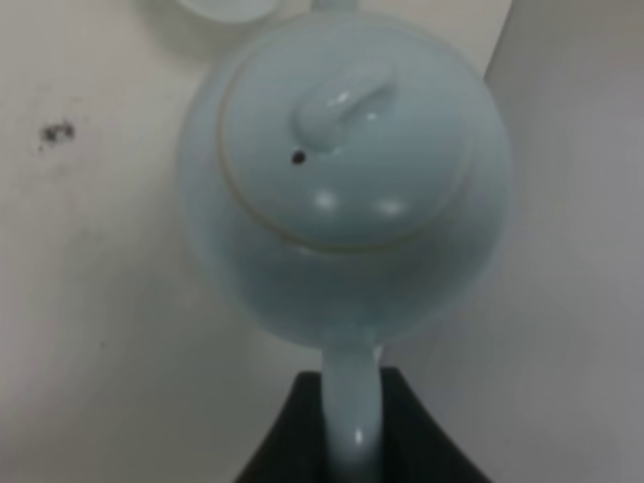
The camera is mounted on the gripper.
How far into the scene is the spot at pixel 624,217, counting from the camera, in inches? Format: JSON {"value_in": 11.3}
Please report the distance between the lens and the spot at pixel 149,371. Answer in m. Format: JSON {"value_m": 0.225}
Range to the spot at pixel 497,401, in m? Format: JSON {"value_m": 0.308}
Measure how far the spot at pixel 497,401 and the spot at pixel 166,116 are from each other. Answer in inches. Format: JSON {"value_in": 8.4}
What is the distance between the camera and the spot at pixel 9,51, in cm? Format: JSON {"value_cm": 16.6}
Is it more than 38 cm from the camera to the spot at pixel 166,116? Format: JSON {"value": false}
